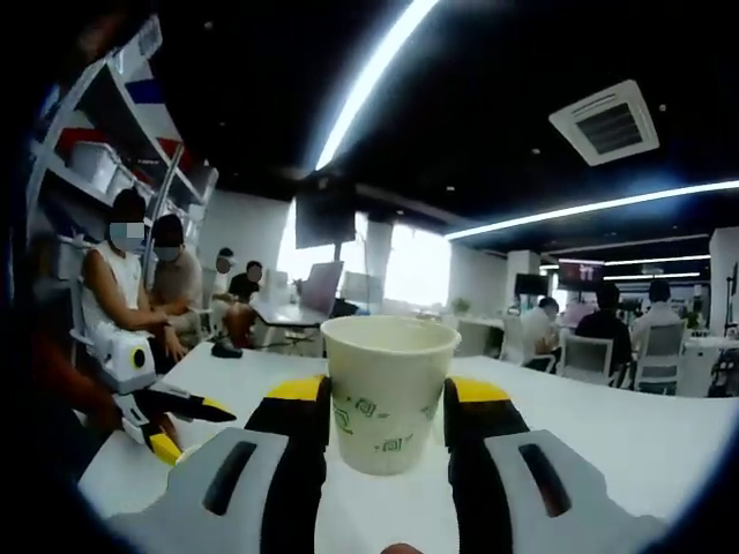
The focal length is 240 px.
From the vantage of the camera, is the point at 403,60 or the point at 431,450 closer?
the point at 431,450

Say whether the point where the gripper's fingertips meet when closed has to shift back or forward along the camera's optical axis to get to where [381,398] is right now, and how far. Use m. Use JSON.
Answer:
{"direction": "back", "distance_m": 0.041}

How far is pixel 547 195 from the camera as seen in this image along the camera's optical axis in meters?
3.06

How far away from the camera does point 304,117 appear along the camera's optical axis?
7.600 feet

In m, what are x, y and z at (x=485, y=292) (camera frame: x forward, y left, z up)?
(6.557, -2.887, -0.709)

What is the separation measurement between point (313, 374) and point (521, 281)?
4.05 m

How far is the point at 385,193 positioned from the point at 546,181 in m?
2.79

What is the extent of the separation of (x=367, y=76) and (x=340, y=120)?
2.222 feet

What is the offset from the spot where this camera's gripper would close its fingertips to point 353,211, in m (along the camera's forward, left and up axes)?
(0.689, 0.115, 0.246)

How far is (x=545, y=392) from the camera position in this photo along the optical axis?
1.795ft

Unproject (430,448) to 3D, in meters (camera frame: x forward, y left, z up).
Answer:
(0.319, -0.076, -0.299)

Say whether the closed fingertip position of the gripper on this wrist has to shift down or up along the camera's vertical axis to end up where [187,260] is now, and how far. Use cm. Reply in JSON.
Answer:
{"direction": "up", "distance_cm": 10.7}

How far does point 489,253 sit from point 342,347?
7.41m

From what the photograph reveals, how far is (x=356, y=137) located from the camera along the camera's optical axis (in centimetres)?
279.0

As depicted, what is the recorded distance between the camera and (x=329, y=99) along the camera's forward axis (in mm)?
2044

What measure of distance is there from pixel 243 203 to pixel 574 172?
572.3cm

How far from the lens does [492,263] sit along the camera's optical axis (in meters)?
6.80

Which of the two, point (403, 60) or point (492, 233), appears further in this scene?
point (492, 233)

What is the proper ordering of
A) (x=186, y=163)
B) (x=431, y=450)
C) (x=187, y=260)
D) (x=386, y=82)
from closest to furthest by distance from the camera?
(x=431, y=450) → (x=187, y=260) → (x=386, y=82) → (x=186, y=163)

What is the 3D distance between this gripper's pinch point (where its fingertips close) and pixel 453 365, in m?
0.88

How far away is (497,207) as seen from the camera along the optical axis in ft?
13.17

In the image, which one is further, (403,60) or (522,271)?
(522,271)

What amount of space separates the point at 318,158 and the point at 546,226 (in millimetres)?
4650

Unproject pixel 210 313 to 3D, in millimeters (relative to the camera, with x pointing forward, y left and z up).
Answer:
(1500, 1322, -348)

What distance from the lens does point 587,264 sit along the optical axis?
211.5cm

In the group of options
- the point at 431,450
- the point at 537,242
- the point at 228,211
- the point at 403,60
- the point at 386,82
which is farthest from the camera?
the point at 537,242

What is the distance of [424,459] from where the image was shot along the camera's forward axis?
0.933ft
